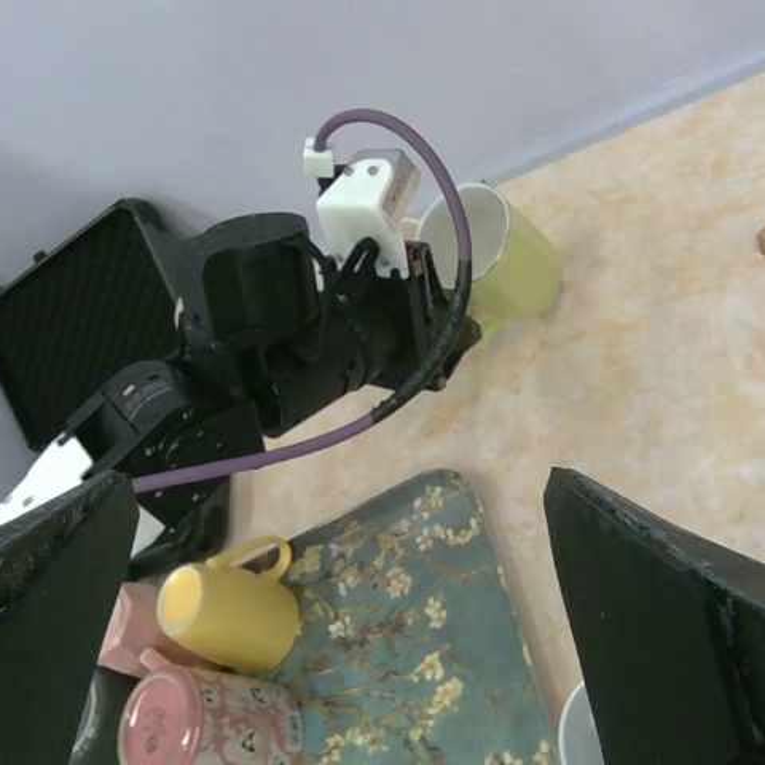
1. If a hand at the photo's centre reaches for the pink mug @ 204,717, does it go left or right?
left
2. Would a gripper nudging the yellow mug @ 228,612 straight to the image's closest side edge push it right or left?
left
3. Which way should the pink mug @ 204,717 slide to reach the farther side edge of the photo, right or left?
right
